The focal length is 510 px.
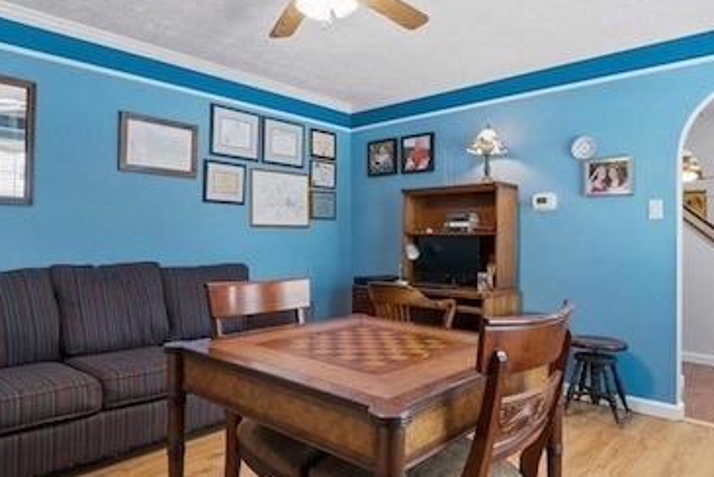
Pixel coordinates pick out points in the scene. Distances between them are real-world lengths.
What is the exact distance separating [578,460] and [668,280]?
1384 mm

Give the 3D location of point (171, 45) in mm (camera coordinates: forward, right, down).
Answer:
(3440, -1262, -1304)

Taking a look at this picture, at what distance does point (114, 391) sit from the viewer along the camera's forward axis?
242cm

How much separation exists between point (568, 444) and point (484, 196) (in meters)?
2.02

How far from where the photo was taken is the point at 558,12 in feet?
9.39

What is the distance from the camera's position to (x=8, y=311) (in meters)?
2.60

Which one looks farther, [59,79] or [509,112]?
[509,112]

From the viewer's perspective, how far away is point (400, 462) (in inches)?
40.1

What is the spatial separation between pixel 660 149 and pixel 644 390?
5.12 feet

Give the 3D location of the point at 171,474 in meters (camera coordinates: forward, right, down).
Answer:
(1.56, -0.58, 0.74)

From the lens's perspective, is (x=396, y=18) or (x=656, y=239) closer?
(x=396, y=18)

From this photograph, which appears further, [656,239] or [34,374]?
[656,239]

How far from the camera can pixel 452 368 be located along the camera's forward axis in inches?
53.2

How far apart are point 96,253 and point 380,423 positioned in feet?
9.32

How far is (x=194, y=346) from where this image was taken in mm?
1583

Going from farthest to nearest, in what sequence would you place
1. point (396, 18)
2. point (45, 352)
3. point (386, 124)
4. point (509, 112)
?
point (386, 124), point (509, 112), point (45, 352), point (396, 18)

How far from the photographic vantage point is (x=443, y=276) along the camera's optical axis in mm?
4107

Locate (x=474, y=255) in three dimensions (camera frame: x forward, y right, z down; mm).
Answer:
(3910, 906, 132)

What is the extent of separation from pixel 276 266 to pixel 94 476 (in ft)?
7.40

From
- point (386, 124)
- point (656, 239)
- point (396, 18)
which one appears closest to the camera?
point (396, 18)

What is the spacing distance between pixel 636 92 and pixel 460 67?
1.20 metres

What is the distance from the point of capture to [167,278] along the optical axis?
3329 mm

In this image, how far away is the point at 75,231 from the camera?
3.14m
